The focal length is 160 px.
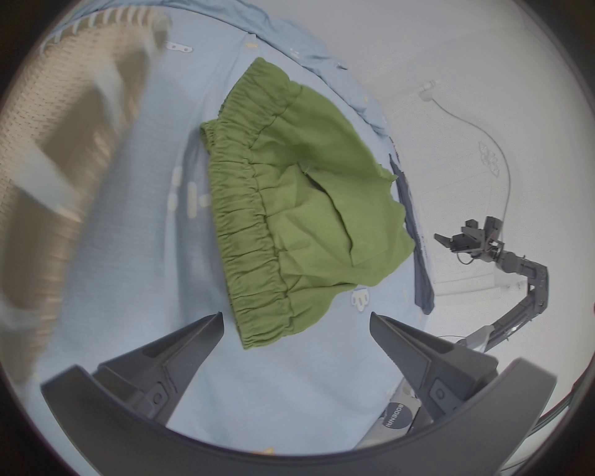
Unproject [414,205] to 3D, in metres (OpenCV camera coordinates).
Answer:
(0.720, -0.200, 0.845)

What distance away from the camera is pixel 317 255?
10.6 cm

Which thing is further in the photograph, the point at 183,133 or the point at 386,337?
the point at 183,133

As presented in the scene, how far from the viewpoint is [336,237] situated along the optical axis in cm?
12.2

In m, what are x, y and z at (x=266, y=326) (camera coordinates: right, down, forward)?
(-0.018, 0.052, 0.086)

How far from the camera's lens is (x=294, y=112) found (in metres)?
0.09

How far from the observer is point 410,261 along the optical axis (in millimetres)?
464

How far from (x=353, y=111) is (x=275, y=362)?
0.75 m

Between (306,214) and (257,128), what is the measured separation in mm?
67

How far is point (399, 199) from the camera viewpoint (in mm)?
560

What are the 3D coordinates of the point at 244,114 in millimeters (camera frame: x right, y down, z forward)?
(-33, -78, 84)

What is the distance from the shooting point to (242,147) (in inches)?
3.49

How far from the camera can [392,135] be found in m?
0.94

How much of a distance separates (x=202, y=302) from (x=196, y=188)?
0.08 metres

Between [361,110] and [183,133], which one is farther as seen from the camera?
[361,110]

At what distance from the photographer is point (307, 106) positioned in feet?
0.29

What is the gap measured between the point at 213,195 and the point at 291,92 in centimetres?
8.0

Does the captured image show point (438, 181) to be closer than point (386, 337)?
No

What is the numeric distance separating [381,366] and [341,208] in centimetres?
28.3

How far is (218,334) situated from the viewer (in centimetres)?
7.8

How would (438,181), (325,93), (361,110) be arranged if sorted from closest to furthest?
1. (325,93)
2. (361,110)
3. (438,181)

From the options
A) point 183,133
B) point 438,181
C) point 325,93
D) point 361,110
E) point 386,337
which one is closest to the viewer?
point 386,337

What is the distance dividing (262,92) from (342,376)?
0.28 meters
